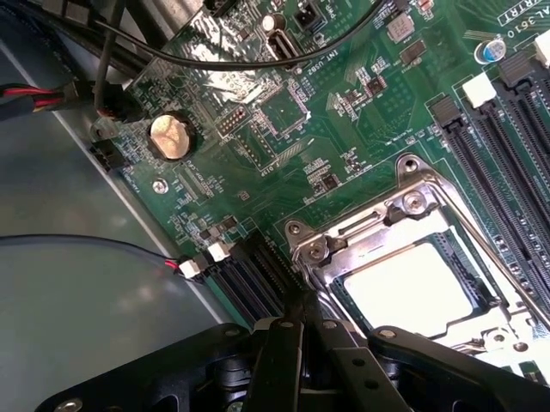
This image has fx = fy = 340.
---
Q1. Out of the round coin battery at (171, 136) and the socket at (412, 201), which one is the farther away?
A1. The round coin battery is more distant.

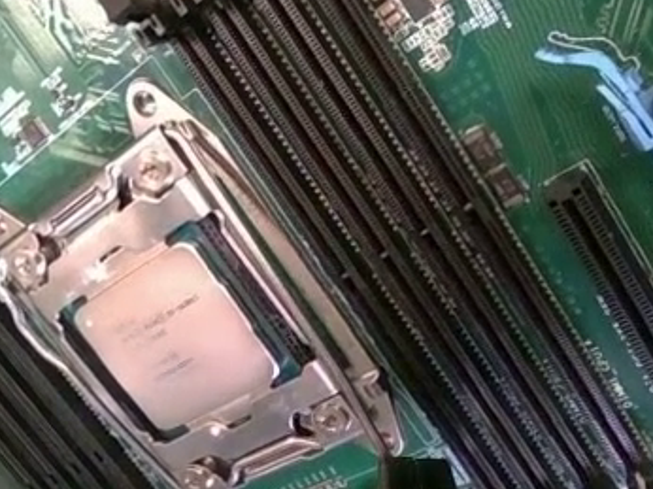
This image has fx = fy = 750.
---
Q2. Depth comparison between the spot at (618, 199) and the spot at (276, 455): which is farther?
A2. The spot at (276, 455) is further.

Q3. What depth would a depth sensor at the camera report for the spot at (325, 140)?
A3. 14.9 centimetres or so.

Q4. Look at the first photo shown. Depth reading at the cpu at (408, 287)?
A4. I'd estimate 14.3 centimetres.

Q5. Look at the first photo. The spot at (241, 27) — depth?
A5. Approximately 13.0 centimetres.

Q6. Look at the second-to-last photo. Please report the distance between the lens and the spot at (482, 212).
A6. Around 12.8 centimetres.

